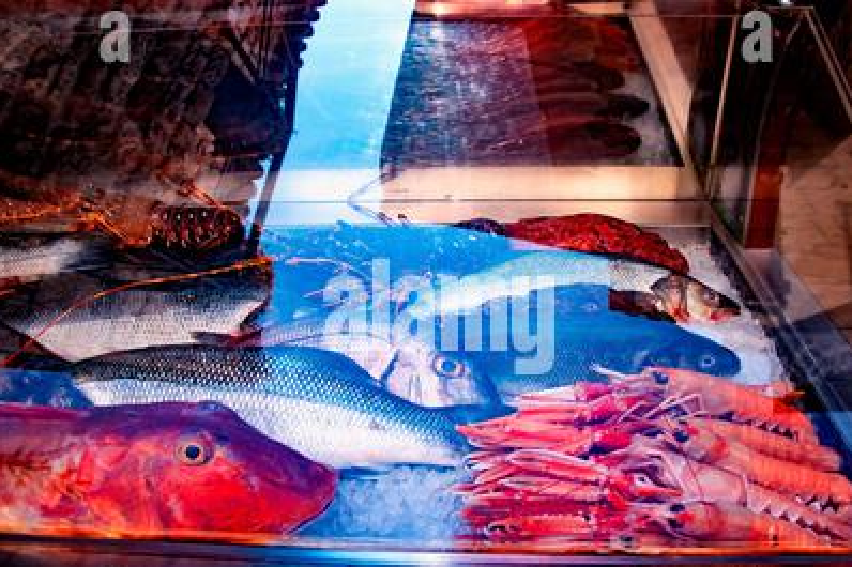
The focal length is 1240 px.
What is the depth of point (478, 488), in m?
0.836
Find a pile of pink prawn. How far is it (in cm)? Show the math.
Location: (658, 471)
Opposite edges: (469, 463), (850, 484)
Apparent span = √((850 - 469)² + (484 - 463)²) = 382 px
True span ≈ 26.0 cm
Depth = focal length × true span / apparent span = 1240 × 26.0 / 382 = 84.4 cm
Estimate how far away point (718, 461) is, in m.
0.854
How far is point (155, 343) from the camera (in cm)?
94.0
